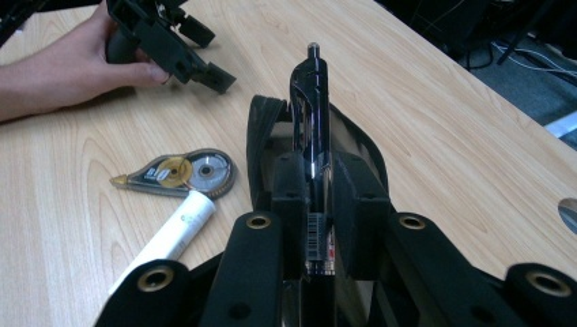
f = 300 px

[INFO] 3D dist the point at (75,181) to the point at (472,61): 175.1 cm
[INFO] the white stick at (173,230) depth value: 21.7 cm
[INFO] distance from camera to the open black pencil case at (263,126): 22.1 cm
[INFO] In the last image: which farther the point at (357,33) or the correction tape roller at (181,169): the point at (357,33)
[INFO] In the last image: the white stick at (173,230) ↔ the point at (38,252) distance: 10.4 cm
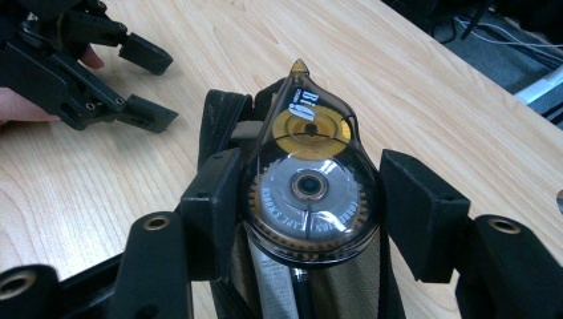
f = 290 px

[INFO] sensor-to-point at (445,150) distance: 27.2 cm
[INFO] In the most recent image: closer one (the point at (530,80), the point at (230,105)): the point at (230,105)
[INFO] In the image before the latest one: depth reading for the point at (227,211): 25.5 cm
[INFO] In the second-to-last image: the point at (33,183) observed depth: 25.3 cm
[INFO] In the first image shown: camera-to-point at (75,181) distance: 25.7 cm
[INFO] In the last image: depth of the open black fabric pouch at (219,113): 16.9 cm
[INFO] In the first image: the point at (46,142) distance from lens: 27.9 cm
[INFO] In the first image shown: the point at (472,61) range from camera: 149.0 cm
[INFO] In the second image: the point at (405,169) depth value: 8.3 cm
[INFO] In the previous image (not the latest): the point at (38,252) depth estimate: 22.0 cm
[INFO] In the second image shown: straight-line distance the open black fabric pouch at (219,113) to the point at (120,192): 10.5 cm
